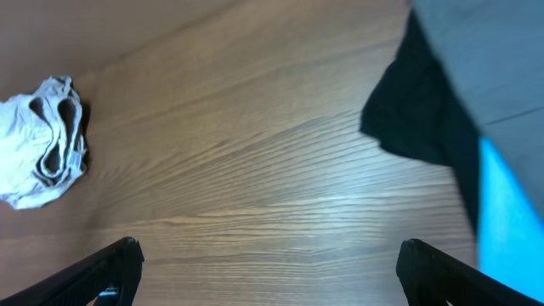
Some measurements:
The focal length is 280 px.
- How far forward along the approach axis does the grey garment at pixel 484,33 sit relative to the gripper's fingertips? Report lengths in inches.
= 11
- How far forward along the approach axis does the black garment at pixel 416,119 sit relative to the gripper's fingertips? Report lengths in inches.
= 11
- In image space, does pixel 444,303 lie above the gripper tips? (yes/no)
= no
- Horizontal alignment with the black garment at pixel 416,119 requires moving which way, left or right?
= right
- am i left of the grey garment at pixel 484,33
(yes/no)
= yes
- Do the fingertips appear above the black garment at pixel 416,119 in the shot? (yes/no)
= no
